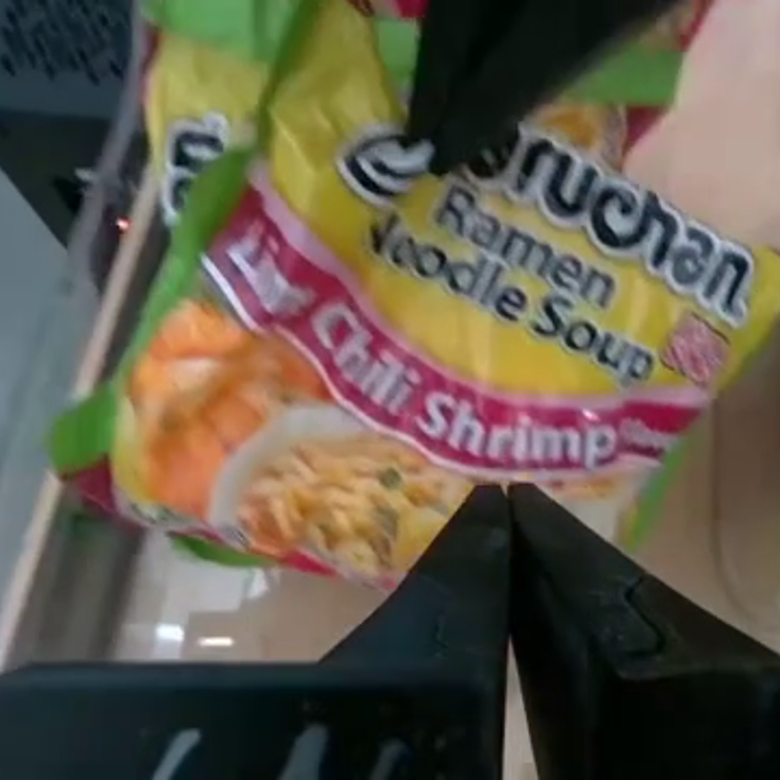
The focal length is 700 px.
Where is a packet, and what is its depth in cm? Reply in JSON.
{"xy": [421, 334], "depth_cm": 12.9}
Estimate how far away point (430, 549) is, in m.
0.080
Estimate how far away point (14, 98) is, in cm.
52.6
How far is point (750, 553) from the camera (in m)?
0.237
